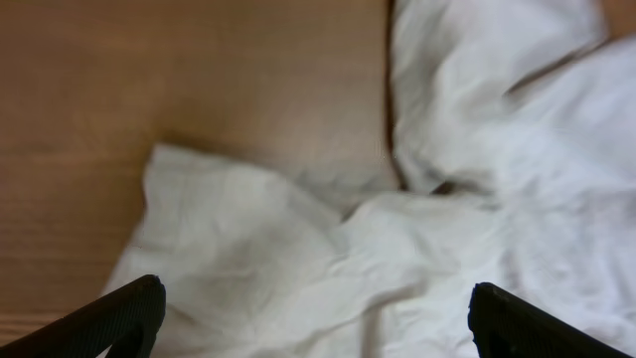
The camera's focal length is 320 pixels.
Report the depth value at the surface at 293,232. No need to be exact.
Approximately 27 cm.
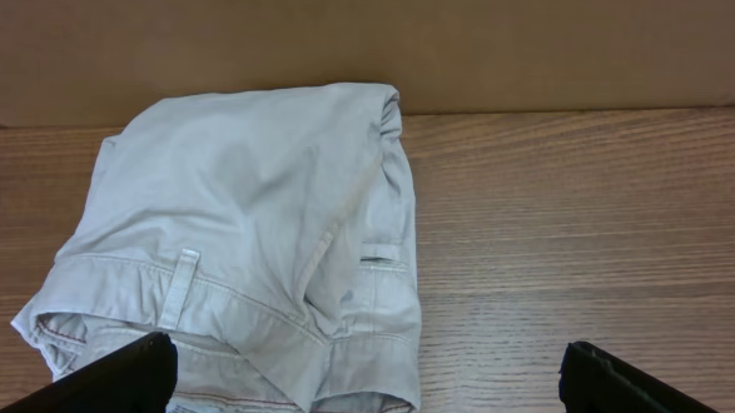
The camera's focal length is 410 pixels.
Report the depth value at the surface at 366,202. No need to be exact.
Approximately 28 cm.
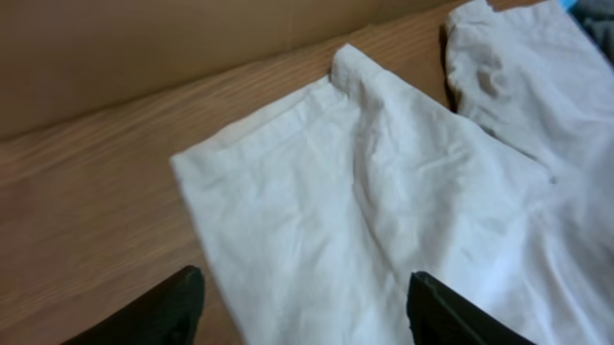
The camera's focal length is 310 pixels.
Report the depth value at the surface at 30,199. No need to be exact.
Approximately 28 cm.
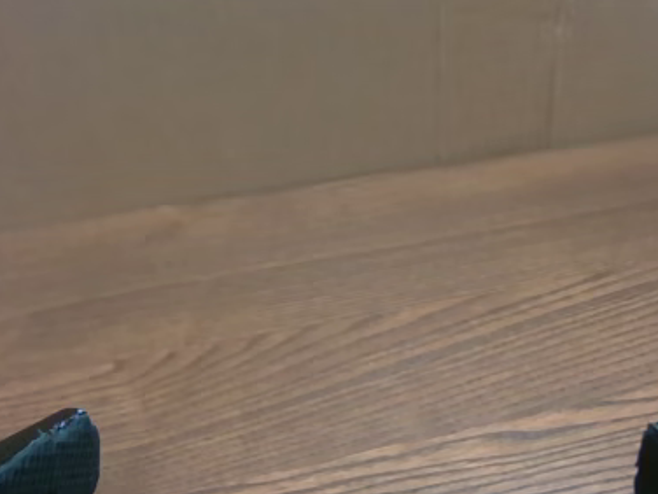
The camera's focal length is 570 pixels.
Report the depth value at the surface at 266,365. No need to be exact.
Approximately 38 cm.
